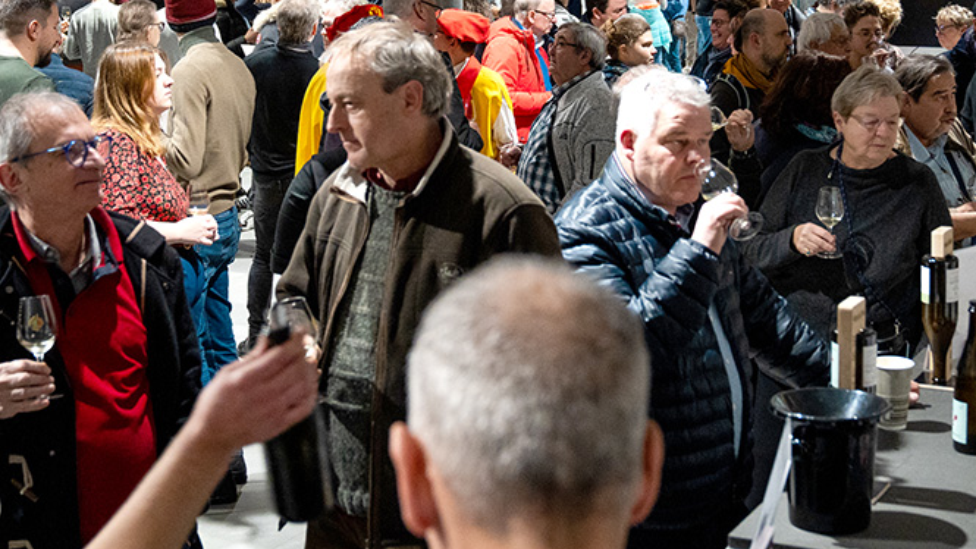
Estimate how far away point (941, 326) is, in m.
3.328
